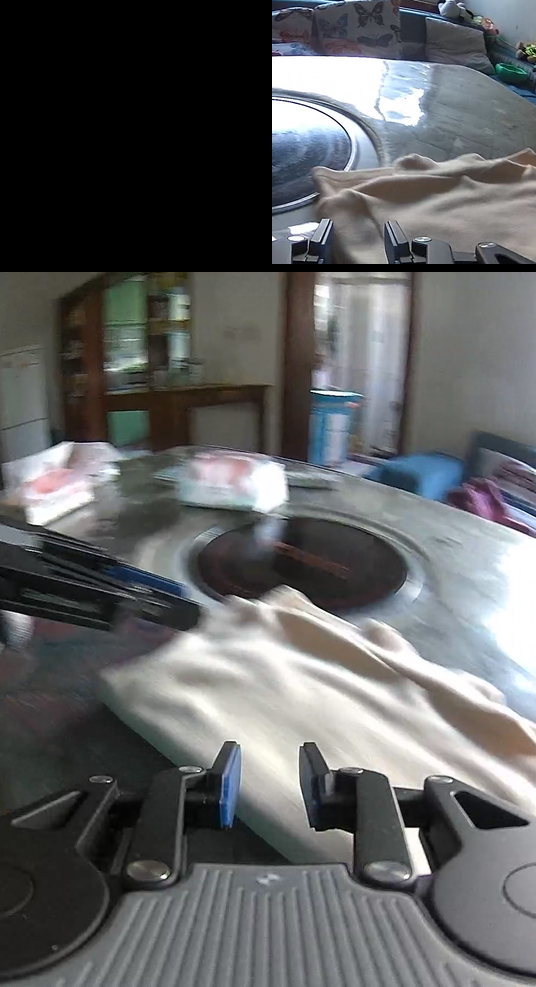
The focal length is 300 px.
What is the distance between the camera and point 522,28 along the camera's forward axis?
2483 millimetres

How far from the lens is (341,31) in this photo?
6.013 ft

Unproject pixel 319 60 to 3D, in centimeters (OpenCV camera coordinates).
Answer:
(-17.8, -15.7, 60.3)

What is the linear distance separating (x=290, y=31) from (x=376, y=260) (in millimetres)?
1788

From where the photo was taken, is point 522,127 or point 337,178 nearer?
point 337,178

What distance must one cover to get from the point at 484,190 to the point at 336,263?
0.523 ft

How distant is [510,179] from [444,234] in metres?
0.134

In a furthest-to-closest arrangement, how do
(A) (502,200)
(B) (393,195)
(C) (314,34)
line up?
(C) (314,34) → (A) (502,200) → (B) (393,195)

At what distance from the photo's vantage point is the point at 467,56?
2.330 m

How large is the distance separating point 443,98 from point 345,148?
27.3 cm

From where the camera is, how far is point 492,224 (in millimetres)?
229

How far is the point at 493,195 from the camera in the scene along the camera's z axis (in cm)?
27.1

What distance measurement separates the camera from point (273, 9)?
166.6 centimetres

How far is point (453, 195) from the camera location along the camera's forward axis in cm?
25.6

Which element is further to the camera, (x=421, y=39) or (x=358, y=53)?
(x=421, y=39)

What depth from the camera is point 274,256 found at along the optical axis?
0.277 feet

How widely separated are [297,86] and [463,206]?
0.327m

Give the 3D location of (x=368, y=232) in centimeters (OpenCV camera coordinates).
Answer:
(-2.4, 7.0, 19.5)

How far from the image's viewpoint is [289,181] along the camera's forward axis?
0.249m

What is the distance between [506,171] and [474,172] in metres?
0.044

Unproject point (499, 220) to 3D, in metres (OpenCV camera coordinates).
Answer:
(0.084, 0.074, 0.237)

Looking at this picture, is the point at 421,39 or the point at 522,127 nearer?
the point at 522,127

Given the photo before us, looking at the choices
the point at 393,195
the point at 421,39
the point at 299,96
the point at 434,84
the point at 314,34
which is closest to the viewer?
the point at 393,195
